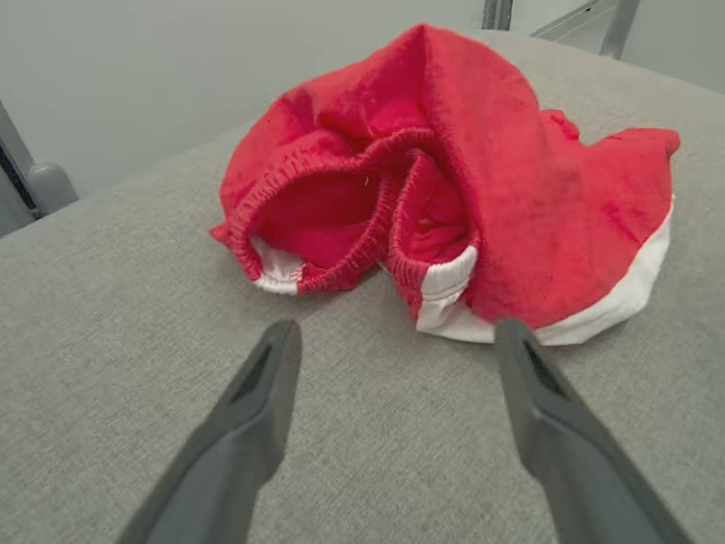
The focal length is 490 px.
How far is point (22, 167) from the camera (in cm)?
52.7
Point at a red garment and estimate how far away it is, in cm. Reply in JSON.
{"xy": [469, 188], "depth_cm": 18.9}
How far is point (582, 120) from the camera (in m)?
0.380
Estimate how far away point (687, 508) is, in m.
0.183
